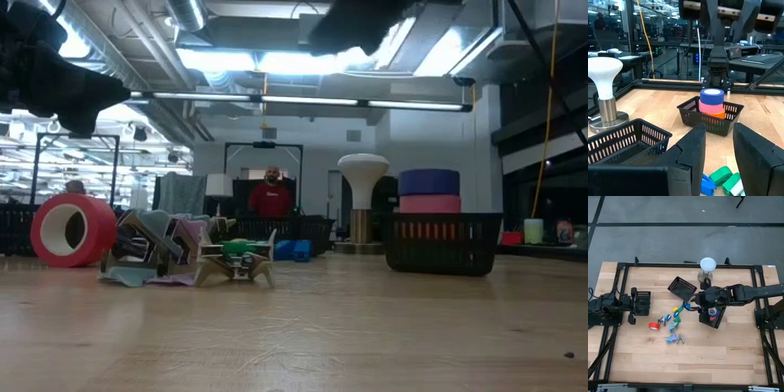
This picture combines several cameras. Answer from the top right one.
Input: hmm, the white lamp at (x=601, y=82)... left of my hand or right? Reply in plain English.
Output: In this image, the white lamp at (x=601, y=82) sits on the gripper's left.
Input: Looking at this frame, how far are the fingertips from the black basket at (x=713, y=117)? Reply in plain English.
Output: The straight-line distance between the gripper tips and the black basket at (x=713, y=117) is 32 cm.
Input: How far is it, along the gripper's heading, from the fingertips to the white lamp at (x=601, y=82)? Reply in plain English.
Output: The axial distance from the jaws to the white lamp at (x=601, y=82) is 31 cm.
